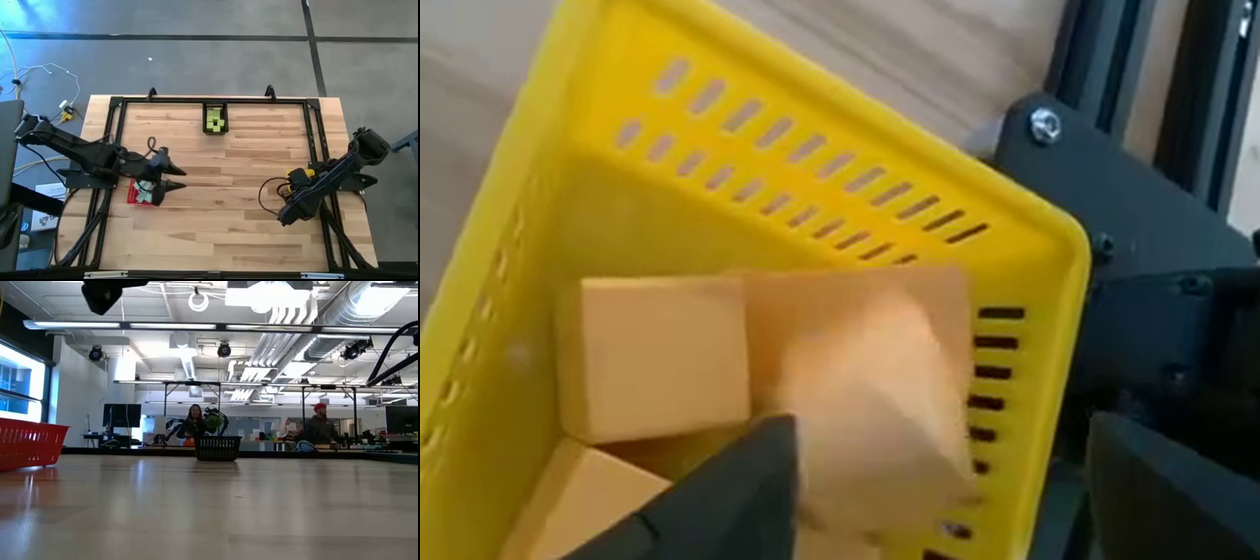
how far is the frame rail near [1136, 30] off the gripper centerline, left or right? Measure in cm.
right by 7.3 centimetres
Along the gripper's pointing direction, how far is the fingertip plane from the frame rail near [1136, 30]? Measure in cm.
16.7 centimetres
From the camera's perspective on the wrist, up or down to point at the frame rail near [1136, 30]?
up
